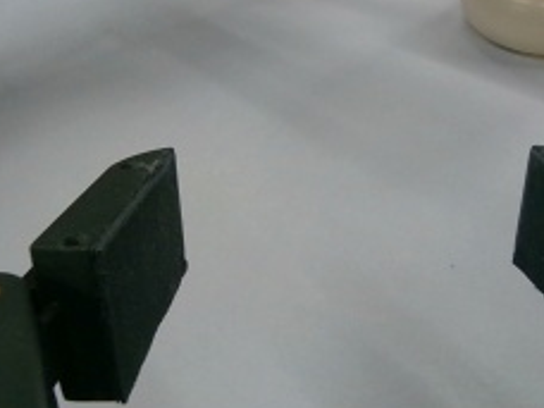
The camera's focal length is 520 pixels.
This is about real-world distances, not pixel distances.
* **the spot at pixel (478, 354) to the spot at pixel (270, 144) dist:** 134 millimetres
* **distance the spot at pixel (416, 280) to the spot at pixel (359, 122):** 92 millimetres
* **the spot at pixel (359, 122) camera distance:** 240 millimetres
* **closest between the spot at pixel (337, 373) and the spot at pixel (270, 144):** the spot at pixel (337, 373)
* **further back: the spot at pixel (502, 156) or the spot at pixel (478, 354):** the spot at pixel (502, 156)
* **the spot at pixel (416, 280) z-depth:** 175 millimetres
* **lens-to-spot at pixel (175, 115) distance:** 283 millimetres
